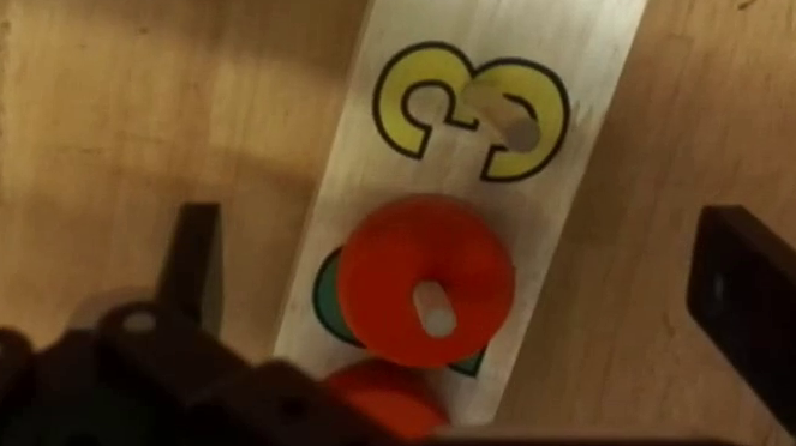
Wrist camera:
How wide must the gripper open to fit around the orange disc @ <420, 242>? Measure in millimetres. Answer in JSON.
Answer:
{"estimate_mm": 37}
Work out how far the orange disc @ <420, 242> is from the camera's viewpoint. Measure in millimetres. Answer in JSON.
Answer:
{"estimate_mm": 182}
